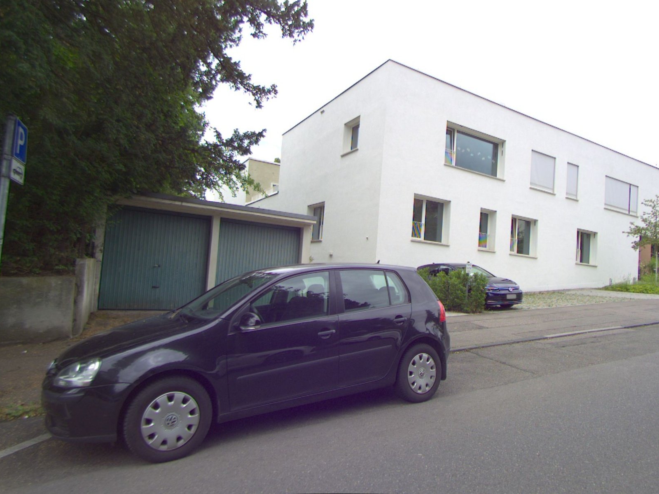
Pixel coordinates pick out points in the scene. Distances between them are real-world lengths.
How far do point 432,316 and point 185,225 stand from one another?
7.50m

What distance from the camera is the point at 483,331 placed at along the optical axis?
331 inches

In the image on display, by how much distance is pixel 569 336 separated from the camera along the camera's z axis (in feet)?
26.6

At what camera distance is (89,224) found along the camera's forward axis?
759 cm

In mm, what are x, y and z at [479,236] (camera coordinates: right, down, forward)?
(7237, -480, 19305)

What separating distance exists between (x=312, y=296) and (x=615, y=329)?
8.25 meters

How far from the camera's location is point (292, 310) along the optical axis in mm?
5050

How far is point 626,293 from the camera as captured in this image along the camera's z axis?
56.2 ft

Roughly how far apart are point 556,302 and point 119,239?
13319 millimetres

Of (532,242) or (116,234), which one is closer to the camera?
(116,234)

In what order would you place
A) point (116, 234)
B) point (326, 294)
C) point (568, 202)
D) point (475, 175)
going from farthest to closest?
1. point (568, 202)
2. point (475, 175)
3. point (116, 234)
4. point (326, 294)

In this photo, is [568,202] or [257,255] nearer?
[257,255]

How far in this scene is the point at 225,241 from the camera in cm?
1082

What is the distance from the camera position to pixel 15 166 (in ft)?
15.8

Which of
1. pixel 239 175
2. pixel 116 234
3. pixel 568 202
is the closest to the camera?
pixel 116 234

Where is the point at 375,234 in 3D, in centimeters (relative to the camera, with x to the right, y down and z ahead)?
(181, -46, 1586)

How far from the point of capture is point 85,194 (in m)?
7.13

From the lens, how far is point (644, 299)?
14.4 meters

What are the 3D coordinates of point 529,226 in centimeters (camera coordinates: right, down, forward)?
(1041, -101, 2077)

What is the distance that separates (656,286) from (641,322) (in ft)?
40.5

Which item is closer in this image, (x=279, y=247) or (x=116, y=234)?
(x=116, y=234)

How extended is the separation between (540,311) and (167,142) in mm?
10431

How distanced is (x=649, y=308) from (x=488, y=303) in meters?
4.66
